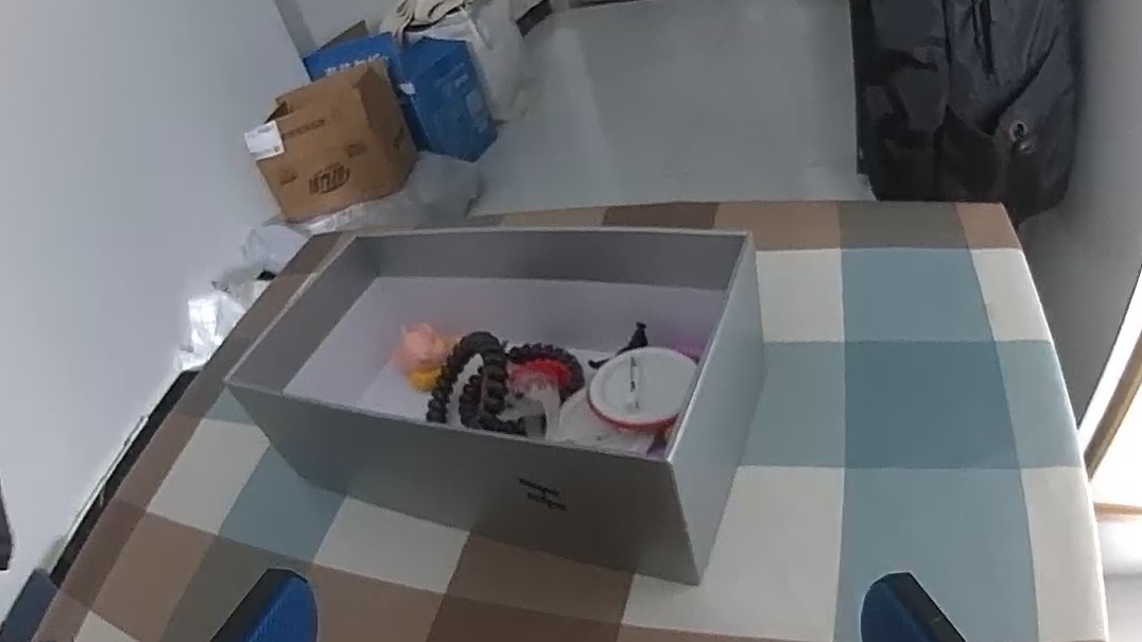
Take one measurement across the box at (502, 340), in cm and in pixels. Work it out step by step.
Physical size ≈ 11.5 cm
Opposite edges: (462, 528), (526, 229)
Size in the image = √((526 - 462)² + (528 - 229)²) = 306 px
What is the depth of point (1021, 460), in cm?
18.9
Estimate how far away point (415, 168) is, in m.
1.22
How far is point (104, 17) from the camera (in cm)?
75.2
